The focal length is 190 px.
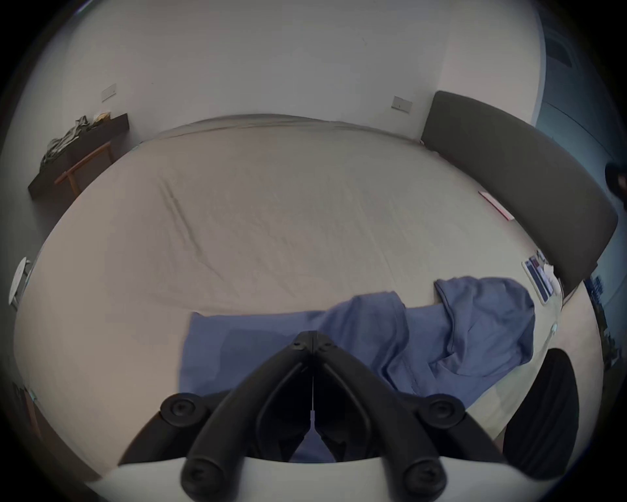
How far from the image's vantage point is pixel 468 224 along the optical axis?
386 mm

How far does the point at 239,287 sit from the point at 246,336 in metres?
0.062

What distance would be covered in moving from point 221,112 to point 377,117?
3.517 feet

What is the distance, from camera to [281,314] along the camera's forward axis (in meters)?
0.177

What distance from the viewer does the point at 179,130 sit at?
749 mm

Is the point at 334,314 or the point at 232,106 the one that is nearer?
the point at 334,314

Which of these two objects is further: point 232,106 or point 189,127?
point 232,106

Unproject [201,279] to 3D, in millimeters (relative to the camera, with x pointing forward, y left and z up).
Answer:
(194, 134, -34)

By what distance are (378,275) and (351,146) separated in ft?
1.944

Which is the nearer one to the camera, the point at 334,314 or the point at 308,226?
the point at 334,314

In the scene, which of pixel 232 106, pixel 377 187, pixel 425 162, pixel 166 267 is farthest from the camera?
pixel 232 106

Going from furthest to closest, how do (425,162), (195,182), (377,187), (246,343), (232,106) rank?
1. (232,106)
2. (425,162)
3. (377,187)
4. (195,182)
5. (246,343)

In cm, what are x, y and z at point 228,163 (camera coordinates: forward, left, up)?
(41.7, 22.3, 23.0)

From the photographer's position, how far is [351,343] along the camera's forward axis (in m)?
0.154

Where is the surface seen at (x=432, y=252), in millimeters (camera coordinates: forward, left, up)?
(282, -206, -1)

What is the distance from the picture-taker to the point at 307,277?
0.219 m

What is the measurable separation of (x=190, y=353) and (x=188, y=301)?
2.40 inches

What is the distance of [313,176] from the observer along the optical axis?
40.3 cm

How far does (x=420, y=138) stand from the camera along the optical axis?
46.94 inches

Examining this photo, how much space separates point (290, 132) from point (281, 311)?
769 millimetres

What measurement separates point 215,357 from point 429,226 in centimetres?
41.2

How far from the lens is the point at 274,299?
193mm

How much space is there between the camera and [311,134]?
69.5 cm
